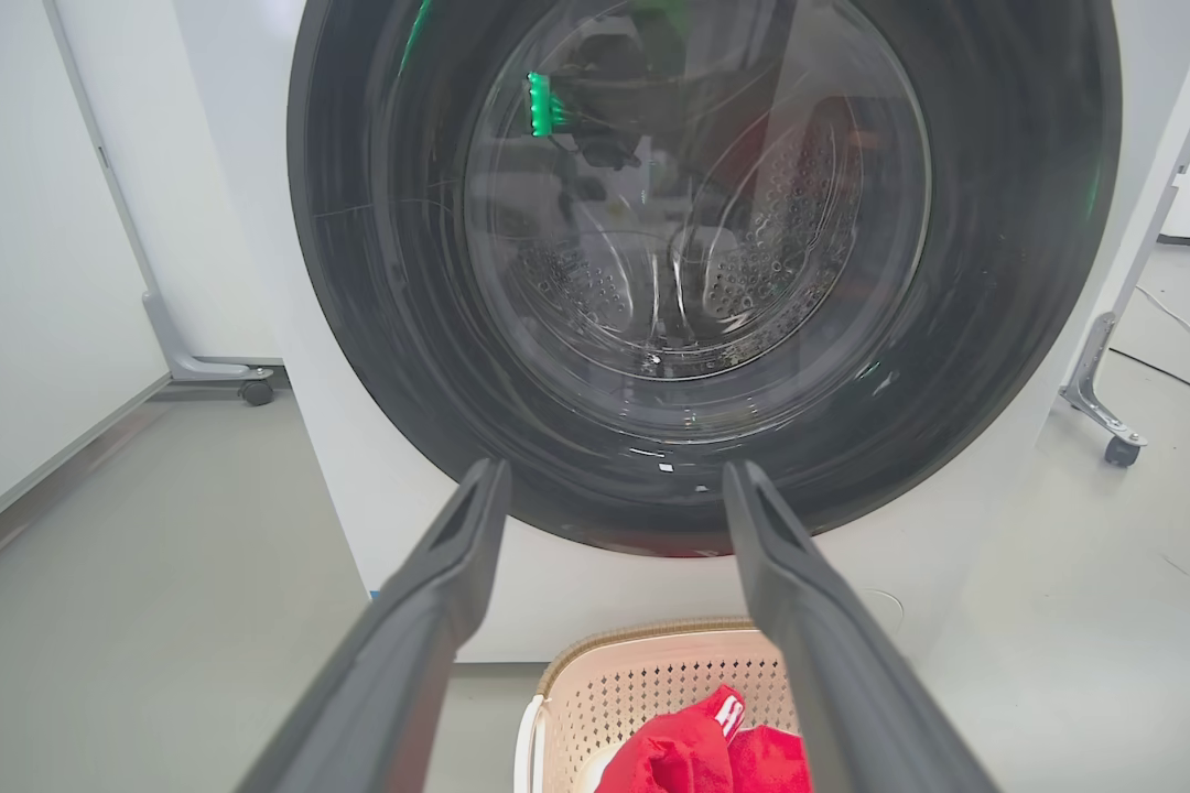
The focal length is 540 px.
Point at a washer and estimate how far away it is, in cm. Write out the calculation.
Position in the image: (698, 240)
Opposite edges: (281, 330), (1083, 330)
Size in the image = 1083 − 281 = 802 px
Actual size ≈ 56.0 cm
Depth = focal length × actual size ÷ size in the image = 540 × 56.0 ÷ 802 = 37.7 cm
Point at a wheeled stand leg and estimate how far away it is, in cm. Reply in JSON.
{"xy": [1080, 392], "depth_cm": 101.3}
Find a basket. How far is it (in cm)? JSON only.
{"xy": [634, 673], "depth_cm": 46.1}
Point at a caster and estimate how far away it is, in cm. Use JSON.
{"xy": [1124, 449], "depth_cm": 91.0}
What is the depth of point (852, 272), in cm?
38.2
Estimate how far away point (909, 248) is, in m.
0.359
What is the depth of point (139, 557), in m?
0.695
